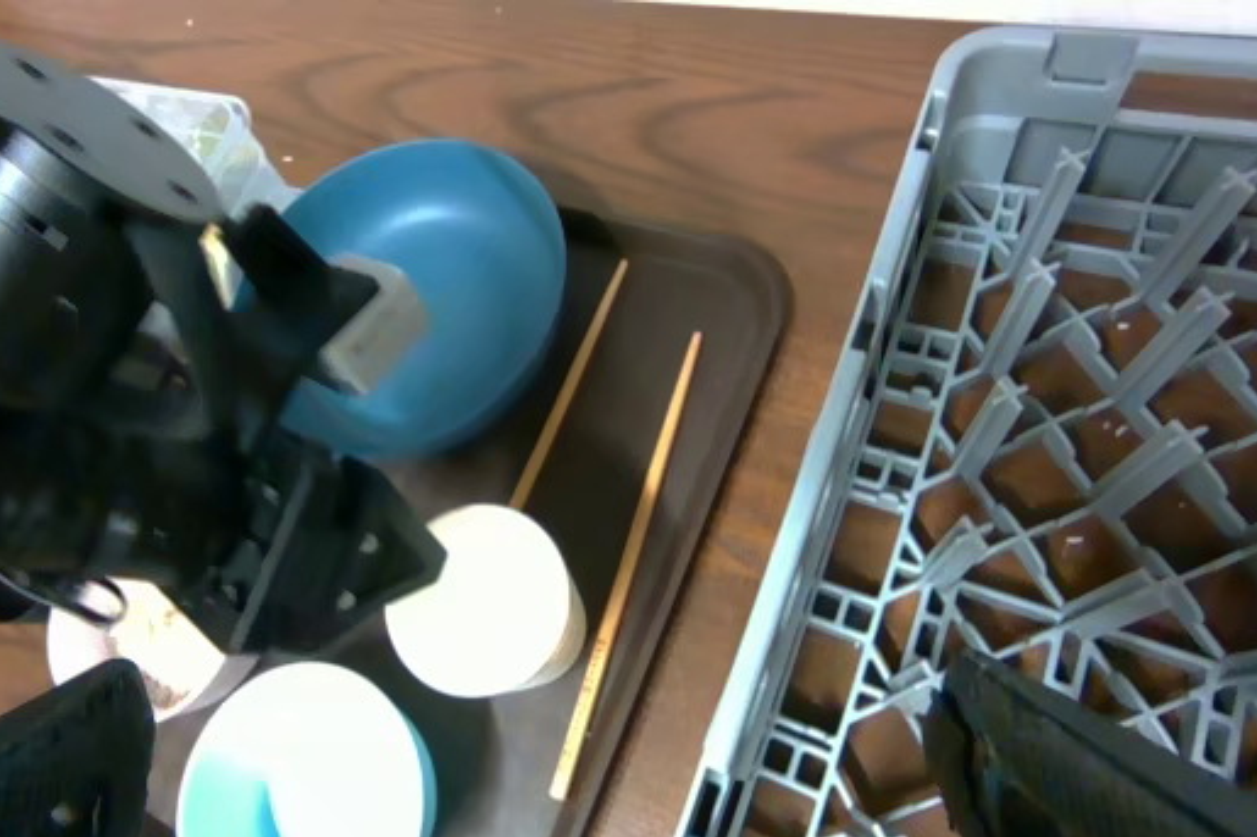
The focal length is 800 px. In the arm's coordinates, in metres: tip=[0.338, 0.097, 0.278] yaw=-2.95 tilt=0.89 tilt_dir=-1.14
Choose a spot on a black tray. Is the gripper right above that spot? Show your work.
Black tray: pixel (706, 284)
Where the gripper would land: (692, 770)
Error right in the image ≈ 0.017 m
Error up in the image ≈ 0.248 m
Image right, in the arm's axes = (cos(yaw), sin(yaw)) = (cos(-2.95), sin(-2.95)) = (-0.982, -0.190)
Image up, in the arm's axes = (-sin(yaw), cos(yaw)) = (0.190, -0.982)
Move = error right · image right + error up · image up = 0.017 · (-0.982, -0.190) + 0.248 · (0.190, -0.982) = (0.030, -0.247) m
Goal = tip + move = (0.338, 0.097) + (0.030, -0.247) = (0.368, -0.150) m
Length of the move = √(0.030² + (-0.247)²) = 0.249 m
Lined up (within 0.02 m)? 0.249 ≥ 0.02, so no
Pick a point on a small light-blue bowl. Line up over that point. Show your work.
Small light-blue bowl: pixel (428, 206)
Where the gripper would land: (692, 770)
Error right in the image ≈ -0.143 m
Error up in the image ≈ 0.323 m
Image right, in the arm's axes = (cos(yaw), sin(yaw)) = (cos(-2.95), sin(-2.95)) = (-0.982, -0.190)
Image up, in the arm's axes = (-sin(yaw), cos(yaw)) = (0.190, -0.982)
Move = error right · image right + error up · image up = -0.143 · (-0.982, -0.190) + 0.323 · (0.190, -0.982) = (0.202, -0.290) m
Goal = tip + move = (0.338, 0.097) + (0.202, -0.290) = (0.540, -0.193) m
Length of the move = √(0.202² + (-0.290)²) = 0.353 m
Lined up before moving (within 0.02 m)? 0.353 ≥ 0.02, so no
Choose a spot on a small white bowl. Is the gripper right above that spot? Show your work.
Small white bowl: pixel (196, 669)
Where the gripper would land: (692, 770)
Error right in the image ≈ -0.261 m
Error up in the image ≈ 0.051 m
Image right, in the arm's axes = (cos(yaw), sin(yaw)) = (cos(-2.95), sin(-2.95)) = (-0.982, -0.190)
Image up, in the arm's axes = (-sin(yaw), cos(yaw)) = (0.190, -0.982)
Move = error right · image right + error up · image up = -0.261 · (-0.982, -0.190) + 0.051 · (0.190, -0.982) = (0.266, 0.000) m
Goal = tip + move = (0.338, 0.097) + (0.266, 0.000) = (0.604, 0.097) m
Length of the move = √(0.266² + 0.000²) = 0.266 m
Lined up (within 0.02 m)? 0.266 ≥ 0.02, so no
